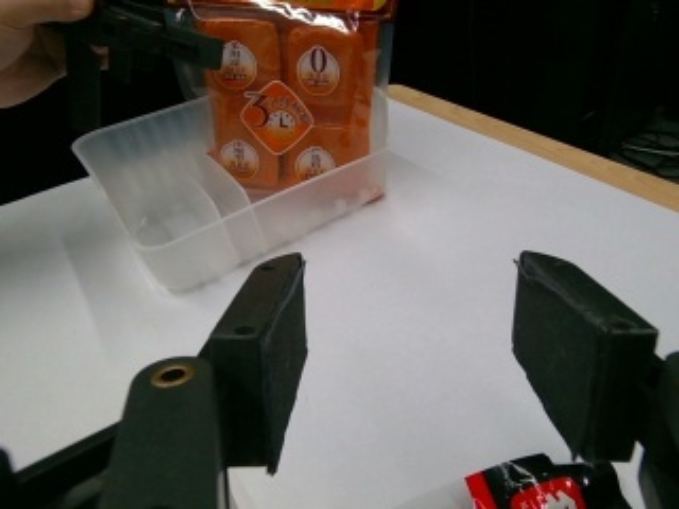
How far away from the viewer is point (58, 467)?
0.207 ft

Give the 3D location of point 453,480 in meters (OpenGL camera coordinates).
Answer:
(0.056, -0.111, -0.222)

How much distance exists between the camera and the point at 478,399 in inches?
9.97

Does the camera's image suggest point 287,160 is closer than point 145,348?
No

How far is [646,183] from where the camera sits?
0.42m

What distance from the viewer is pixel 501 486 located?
0.665 ft

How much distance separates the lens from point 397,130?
53.8 cm

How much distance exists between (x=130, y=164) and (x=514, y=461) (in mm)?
379

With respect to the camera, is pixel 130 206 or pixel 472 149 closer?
pixel 130 206

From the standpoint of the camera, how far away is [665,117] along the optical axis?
1838 mm

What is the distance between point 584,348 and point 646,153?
198.9 cm

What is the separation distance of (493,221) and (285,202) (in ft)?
0.56

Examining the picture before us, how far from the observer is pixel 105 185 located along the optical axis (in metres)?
0.40

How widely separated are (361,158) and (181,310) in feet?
0.61

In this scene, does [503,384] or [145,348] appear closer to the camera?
[503,384]

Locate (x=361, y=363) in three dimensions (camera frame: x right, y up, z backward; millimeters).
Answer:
(14, -67, -285)

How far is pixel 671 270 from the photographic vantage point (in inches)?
12.07
